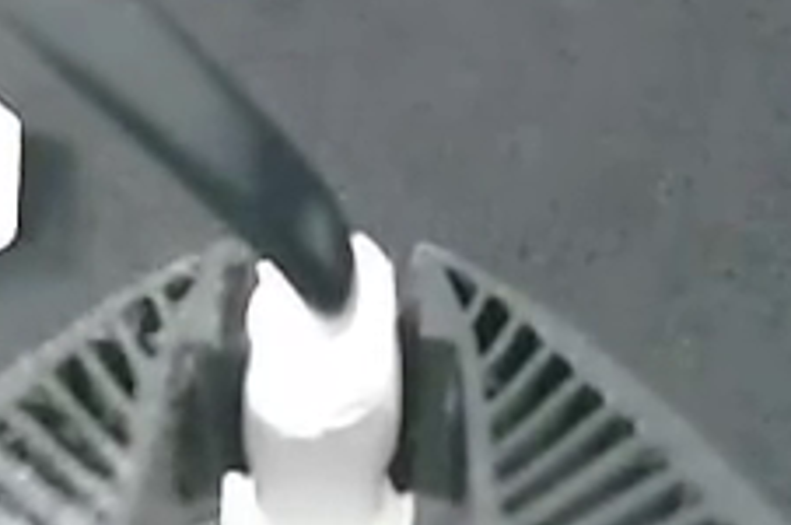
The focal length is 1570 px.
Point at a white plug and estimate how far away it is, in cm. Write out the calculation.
Pixel: (320, 446)
Endpoints: (243, 404), (400, 404)
Size in pixels = 400 - 243 = 157 px
Actual size ≈ 1.2 cm
Depth = focal length · actual size / size in pixels = 1570 · 1.2 / 157 = 12.0 cm
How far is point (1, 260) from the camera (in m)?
0.295
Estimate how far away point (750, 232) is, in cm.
25.9
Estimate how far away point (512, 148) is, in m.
0.277
